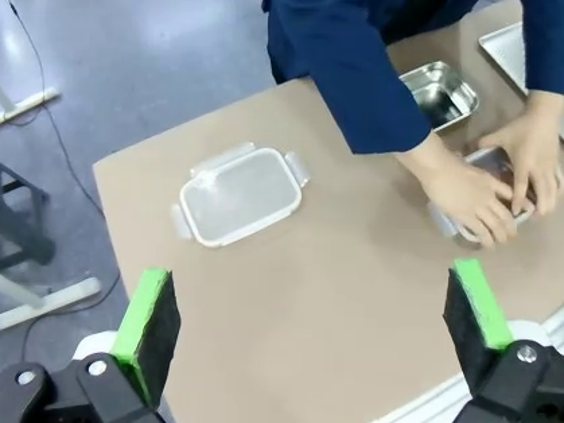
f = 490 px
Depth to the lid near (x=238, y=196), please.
It's about 79.6 centimeters away.
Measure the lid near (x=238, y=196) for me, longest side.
I'd say 22.5 centimeters.
